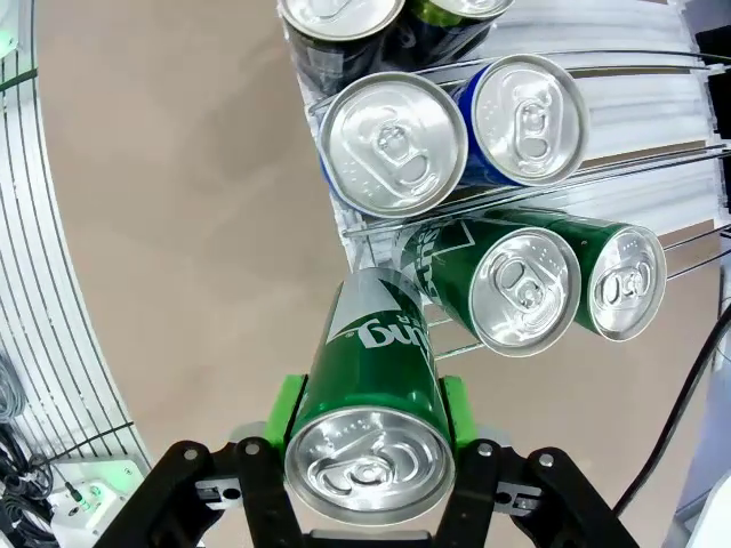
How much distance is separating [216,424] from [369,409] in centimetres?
26.4

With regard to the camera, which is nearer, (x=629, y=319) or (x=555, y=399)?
(x=629, y=319)

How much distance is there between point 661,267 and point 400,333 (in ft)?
0.431

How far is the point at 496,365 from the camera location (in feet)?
1.035

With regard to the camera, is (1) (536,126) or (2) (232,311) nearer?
(1) (536,126)

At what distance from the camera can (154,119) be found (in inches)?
9.99

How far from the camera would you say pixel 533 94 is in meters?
0.132

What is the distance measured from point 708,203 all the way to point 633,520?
407 mm

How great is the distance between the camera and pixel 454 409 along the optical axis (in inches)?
4.78

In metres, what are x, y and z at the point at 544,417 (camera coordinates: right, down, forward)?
(0.163, 0.120, 0.333)

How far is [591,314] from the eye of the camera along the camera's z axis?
0.519 feet

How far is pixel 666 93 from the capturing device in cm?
26.1

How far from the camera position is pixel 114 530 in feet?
0.229

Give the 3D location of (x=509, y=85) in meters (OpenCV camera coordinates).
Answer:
(0.053, -0.073, 0.132)

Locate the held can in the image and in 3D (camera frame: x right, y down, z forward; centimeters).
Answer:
[371,422], at (0.2, 3.6, 10.1)

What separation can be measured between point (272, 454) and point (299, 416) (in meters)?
0.014

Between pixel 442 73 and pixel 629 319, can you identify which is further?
pixel 442 73

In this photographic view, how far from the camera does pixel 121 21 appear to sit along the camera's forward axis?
23.0 centimetres
